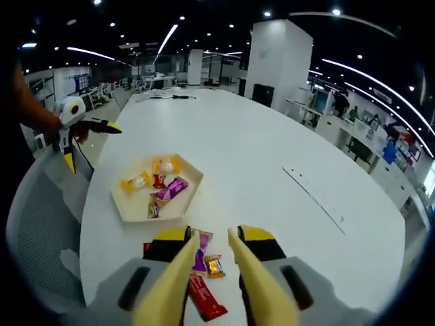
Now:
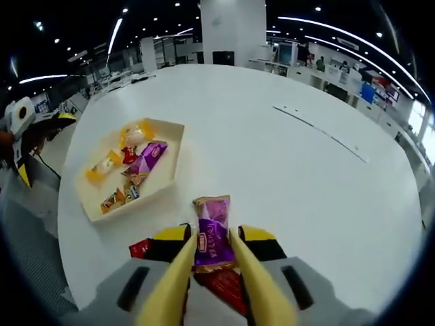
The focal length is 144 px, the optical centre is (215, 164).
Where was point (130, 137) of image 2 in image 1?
[162, 168]
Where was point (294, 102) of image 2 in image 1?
[303, 166]
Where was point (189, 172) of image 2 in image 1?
[196, 210]
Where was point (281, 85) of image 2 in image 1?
[302, 141]
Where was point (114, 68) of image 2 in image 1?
[160, 68]
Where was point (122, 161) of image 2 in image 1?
[152, 184]
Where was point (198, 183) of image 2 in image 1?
[199, 219]
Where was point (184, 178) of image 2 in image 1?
[192, 213]
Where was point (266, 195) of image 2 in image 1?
hidden
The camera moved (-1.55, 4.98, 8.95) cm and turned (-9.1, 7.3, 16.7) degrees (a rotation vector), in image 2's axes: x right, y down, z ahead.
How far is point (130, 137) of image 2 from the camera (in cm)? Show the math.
In image 1: (162, 168)
Lens distortion: too large to triangulate
Depth by eye ≈ 23.0 cm
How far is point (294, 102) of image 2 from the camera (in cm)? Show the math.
In image 1: (303, 166)
Lens distortion: too large to triangulate
Depth by eye ≈ 39.0 cm
